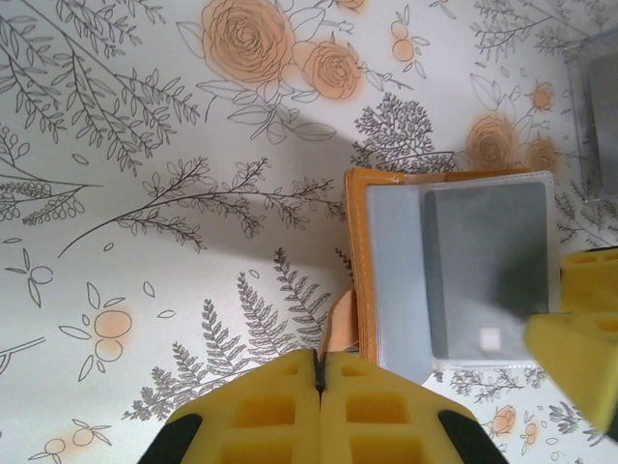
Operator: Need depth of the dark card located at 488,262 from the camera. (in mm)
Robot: 180 millimetres
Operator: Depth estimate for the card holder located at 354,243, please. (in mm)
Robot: 130 millimetres
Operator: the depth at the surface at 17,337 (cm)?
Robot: 13.3 centimetres
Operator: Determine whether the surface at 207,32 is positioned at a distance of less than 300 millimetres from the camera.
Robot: Yes
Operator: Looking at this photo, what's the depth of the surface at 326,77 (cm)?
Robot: 17.5 centimetres
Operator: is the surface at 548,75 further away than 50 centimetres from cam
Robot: No
